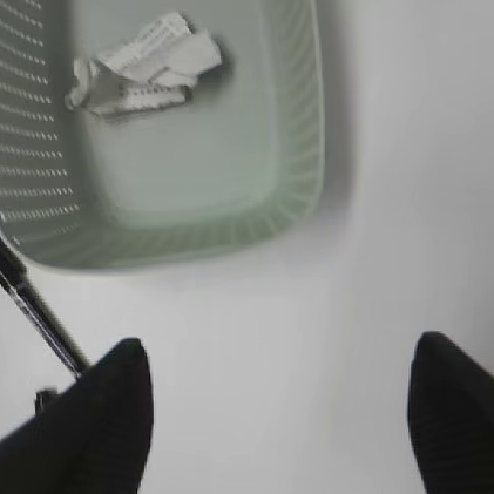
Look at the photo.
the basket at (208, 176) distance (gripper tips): 232 mm.
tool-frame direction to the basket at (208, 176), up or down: Down.
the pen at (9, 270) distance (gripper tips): 264 mm.
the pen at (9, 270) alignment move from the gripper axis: 153 mm to the left and 70 mm down.
